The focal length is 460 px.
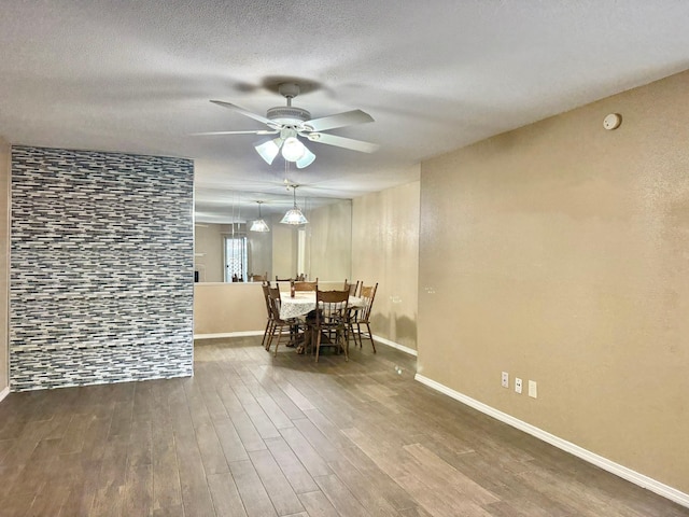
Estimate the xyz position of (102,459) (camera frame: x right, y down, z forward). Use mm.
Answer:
(-1494, 1241, 2846)

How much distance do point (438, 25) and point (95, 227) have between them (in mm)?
3819

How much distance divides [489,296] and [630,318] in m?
1.20

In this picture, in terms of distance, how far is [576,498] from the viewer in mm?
2428

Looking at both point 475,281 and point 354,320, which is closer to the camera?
point 475,281

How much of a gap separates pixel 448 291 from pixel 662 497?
2195mm

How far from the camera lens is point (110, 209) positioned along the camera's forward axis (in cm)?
448

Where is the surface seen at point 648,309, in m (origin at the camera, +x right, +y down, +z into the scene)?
(1.69, 0.28, 2.56)

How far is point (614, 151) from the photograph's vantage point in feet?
9.11

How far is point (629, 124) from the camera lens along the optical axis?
2691mm

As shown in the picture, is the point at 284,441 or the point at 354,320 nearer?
the point at 284,441

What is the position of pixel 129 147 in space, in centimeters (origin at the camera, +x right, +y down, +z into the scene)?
(-198, -103, 424)

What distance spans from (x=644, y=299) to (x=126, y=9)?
9.62ft

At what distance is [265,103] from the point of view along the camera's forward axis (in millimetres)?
2979

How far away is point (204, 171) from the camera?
17.8 feet

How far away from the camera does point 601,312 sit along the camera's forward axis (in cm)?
283

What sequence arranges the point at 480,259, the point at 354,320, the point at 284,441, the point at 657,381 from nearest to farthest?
the point at 657,381 < the point at 284,441 < the point at 480,259 < the point at 354,320

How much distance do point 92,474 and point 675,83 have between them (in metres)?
3.88

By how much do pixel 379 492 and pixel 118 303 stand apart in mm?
3280

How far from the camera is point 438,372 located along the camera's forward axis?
14.4 feet

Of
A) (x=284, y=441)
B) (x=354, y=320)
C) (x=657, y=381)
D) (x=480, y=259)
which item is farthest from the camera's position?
(x=354, y=320)

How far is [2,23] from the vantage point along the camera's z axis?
1.93m

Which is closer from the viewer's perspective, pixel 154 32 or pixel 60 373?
pixel 154 32
